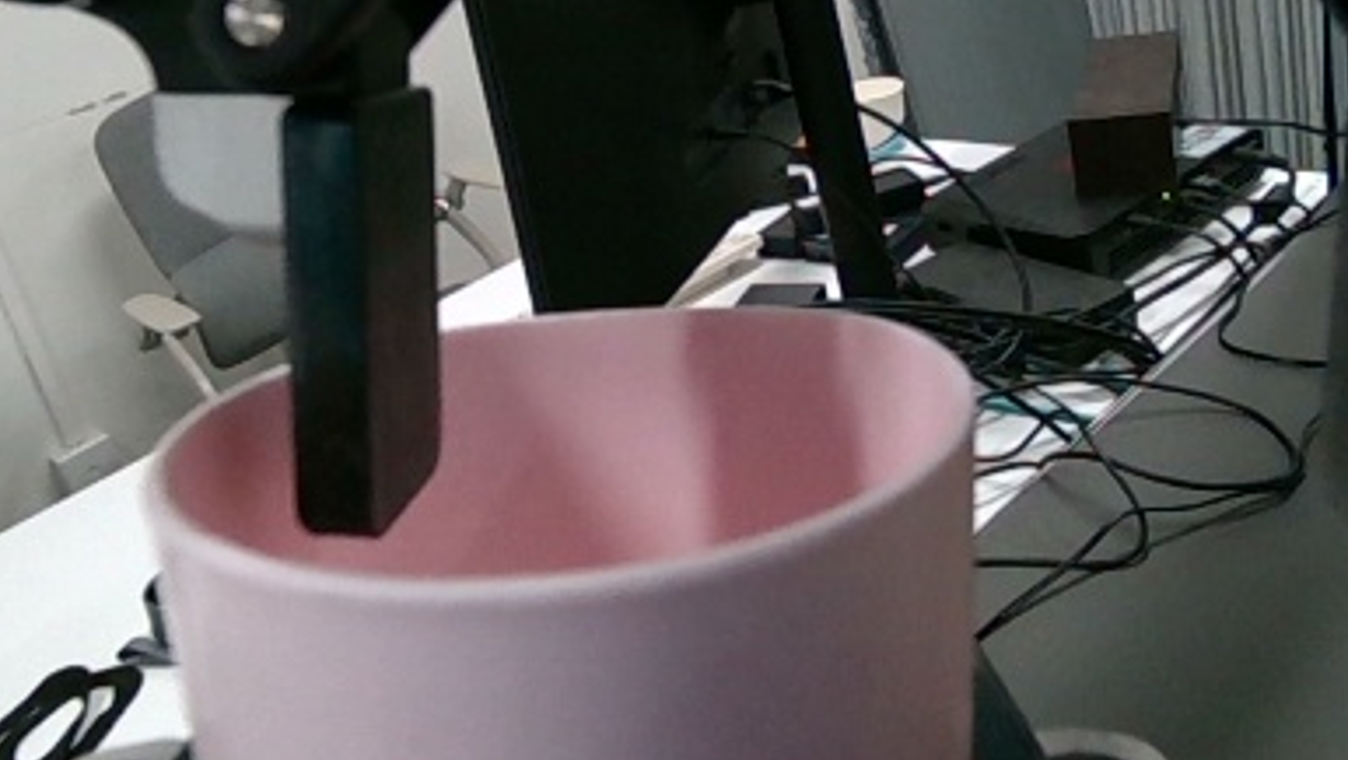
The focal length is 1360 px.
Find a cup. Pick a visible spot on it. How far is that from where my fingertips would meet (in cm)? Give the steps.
Where the fingertips would meet: pixel (640, 710), depth ≈ 16.4 cm
Cup: pixel (575, 691), depth ≈ 8.4 cm
Forward = object depth - fingertip depth = 8.4 - 16.4 = -8.0 cm
Right of the fingertips ≈ 0.1 cm
Down from the fingertips ≈ -3.2 cm
Straight-line distance = √(forward² + right² + down²) = √((-8.0)² + 0.1² + (-3.2)²) = 8.6 cm
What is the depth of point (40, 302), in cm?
213.5
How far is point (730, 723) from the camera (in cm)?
8.7
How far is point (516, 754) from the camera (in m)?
0.09
